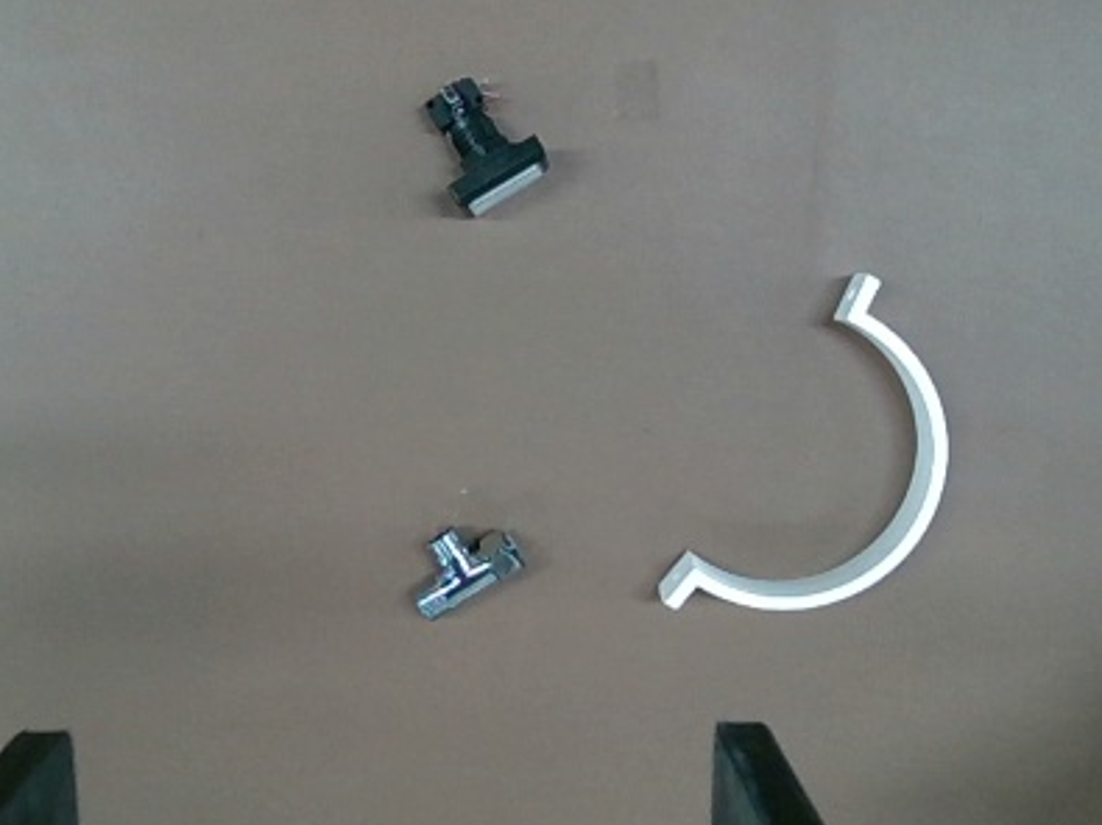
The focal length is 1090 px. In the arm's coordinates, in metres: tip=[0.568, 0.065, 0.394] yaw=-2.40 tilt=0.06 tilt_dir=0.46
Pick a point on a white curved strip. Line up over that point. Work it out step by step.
White curved strip: pixel (693, 575)
Where the gripper would land: (491, 407)
Offset right in the picture ≈ 0.101 m
Offset up in the picture ≈ -0.084 m
Picture right, in the arm's axes = (cos(yaw), sin(yaw)) = (cos(-2.40), sin(-2.40)) = (-0.737, -0.675)
Picture up, in the arm's axes = (-sin(yaw), cos(yaw)) = (0.675, -0.737)
Move = offset right × picture right + offset up × picture up = 0.101 × (-0.737, -0.675) + (-0.084) × (0.675, -0.737) = (-0.131, -0.006) m
New position = tip + move = (0.568, 0.065) + (-0.131, -0.006) = (0.437, 0.059) m
Length of the move = √((-0.131)² + (-0.006)²) = 0.131 m
Lined up before the move (within 0.02 m)? 0.131 ≥ 0.02, so no
